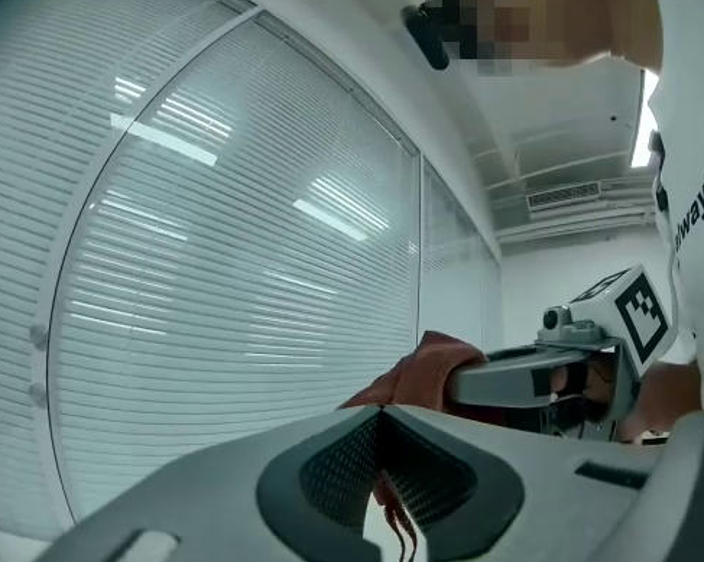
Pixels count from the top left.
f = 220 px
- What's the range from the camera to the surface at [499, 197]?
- Around 2.358 m
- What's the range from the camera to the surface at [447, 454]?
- Around 0.053 m
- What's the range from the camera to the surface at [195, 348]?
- Around 0.391 m
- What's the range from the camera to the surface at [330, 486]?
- Around 0.058 m
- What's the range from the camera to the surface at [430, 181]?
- Around 1.208 m
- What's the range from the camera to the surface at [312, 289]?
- Around 0.599 m
